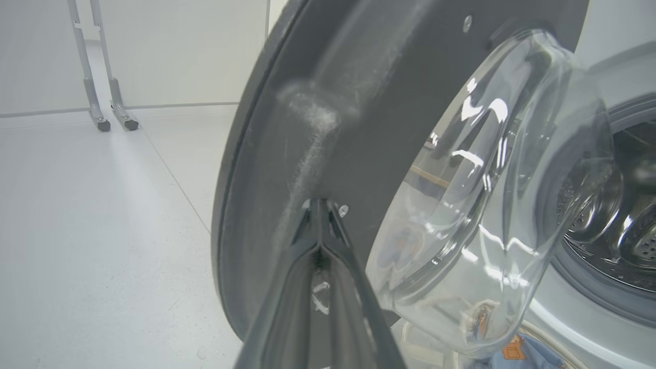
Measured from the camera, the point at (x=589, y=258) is 39.1 cm away.
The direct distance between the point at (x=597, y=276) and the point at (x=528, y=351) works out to 16.7 cm.
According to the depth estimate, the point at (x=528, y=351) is 37.0 cm from the camera.
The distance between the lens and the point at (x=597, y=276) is 37.9 cm.
